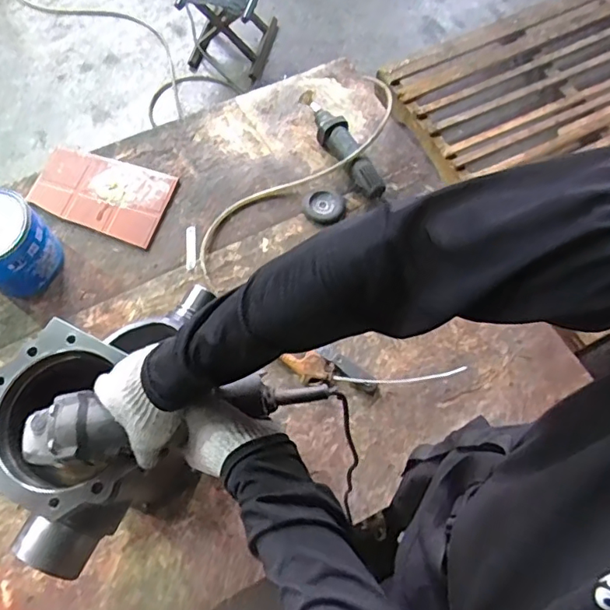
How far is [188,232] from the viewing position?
111.0cm

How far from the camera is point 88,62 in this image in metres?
2.02

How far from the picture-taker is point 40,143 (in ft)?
6.18

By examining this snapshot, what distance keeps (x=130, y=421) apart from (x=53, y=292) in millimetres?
714

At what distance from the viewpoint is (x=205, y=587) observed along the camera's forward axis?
0.90m

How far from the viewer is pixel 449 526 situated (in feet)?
1.74

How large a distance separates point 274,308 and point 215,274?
0.71 m

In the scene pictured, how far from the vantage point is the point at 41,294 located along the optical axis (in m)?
1.06

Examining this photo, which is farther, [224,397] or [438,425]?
[438,425]

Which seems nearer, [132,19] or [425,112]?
[425,112]

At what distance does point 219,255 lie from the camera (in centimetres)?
109.7

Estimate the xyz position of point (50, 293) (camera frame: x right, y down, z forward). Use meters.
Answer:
(-0.523, -0.025, 1.062)

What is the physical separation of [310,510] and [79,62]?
215.7 centimetres

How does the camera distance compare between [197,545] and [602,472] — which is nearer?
[602,472]

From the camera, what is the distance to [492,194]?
302 millimetres

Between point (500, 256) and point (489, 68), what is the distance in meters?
1.82

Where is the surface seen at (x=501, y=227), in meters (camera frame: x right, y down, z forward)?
(0.104, -0.042, 0.284)

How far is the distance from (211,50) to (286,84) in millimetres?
995

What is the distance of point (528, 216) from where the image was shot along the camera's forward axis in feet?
0.90

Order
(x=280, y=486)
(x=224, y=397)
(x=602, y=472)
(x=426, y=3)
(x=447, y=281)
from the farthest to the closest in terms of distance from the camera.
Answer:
(x=426, y=3)
(x=224, y=397)
(x=280, y=486)
(x=447, y=281)
(x=602, y=472)

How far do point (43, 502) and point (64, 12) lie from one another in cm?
233.3

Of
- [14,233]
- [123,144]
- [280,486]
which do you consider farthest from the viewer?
[123,144]

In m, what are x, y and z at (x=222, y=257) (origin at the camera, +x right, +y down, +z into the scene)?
(-0.173, -0.103, 1.098)
